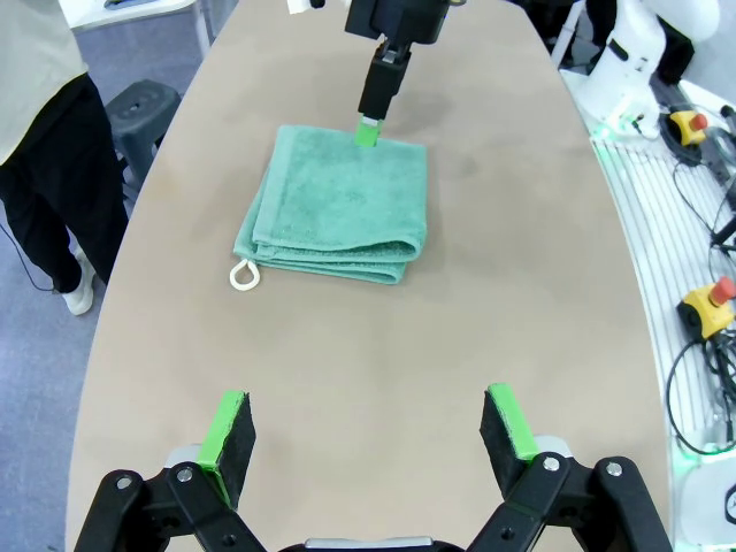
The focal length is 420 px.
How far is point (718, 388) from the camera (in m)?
0.505
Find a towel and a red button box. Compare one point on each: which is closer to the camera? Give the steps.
Towel: pixel (335, 207), depth: about 43.3 cm
Red button box: pixel (704, 308), depth: about 50.8 cm
Depths: 43.3 < 50.8
Answer: towel
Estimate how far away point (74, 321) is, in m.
1.267
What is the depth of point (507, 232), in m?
0.440
